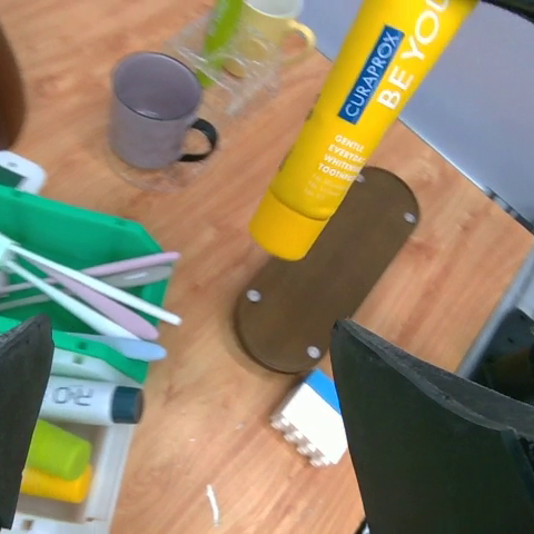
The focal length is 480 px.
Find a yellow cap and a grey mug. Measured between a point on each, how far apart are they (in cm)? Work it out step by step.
Yellow cap: at (284, 230), depth ≈ 19.9 cm
Grey mug: at (157, 88), depth ≈ 51.2 cm
Gap in the image plane ≈ 19.5 cm
Depth gap = 51.2 - 19.9 = 31.3 cm
Distance = √(gap in the image plane² + depth gap²) = √(19.5² + 31.3²) = 36.9 cm
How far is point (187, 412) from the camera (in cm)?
43.6
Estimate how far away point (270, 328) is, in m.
0.462
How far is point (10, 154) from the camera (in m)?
0.503
